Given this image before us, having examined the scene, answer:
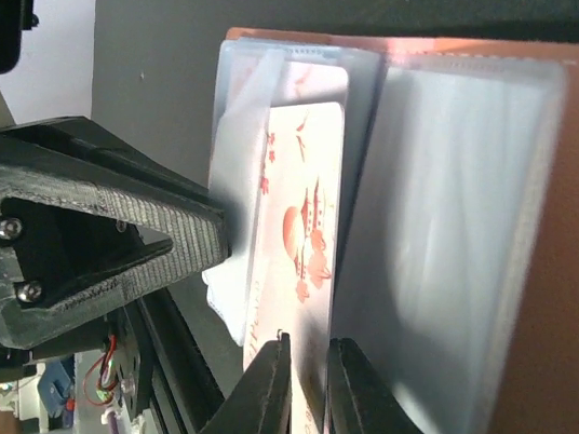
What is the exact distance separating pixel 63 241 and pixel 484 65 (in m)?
0.144

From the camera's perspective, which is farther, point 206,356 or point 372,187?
point 206,356

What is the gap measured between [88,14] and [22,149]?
1.628 ft

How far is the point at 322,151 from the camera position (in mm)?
96

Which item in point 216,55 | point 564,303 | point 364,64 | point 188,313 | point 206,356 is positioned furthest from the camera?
point 188,313

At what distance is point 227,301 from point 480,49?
103 millimetres

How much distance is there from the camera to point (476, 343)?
0.254 feet

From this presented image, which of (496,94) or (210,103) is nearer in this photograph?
(496,94)

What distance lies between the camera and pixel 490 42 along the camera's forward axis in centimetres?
7.6

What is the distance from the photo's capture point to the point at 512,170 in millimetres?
72

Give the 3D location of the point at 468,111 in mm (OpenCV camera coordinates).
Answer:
(34, -20, 78)

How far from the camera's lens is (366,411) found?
0.062 meters

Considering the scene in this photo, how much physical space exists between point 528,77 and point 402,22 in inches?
1.37

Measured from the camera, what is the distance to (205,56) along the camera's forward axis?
0.640 feet

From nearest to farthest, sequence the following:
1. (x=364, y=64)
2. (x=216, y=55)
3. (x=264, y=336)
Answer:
(x=364, y=64), (x=264, y=336), (x=216, y=55)

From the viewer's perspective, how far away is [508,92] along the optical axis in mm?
73

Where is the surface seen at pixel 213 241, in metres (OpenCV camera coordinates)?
(-0.022, 0.007, 0.123)

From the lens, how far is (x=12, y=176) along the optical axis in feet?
0.379

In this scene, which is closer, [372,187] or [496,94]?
[496,94]

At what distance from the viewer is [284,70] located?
109mm

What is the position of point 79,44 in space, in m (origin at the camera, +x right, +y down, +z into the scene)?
(-0.267, -0.219, 0.536)

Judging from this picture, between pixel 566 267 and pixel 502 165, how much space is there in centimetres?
2.0

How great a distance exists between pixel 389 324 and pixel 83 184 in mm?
89
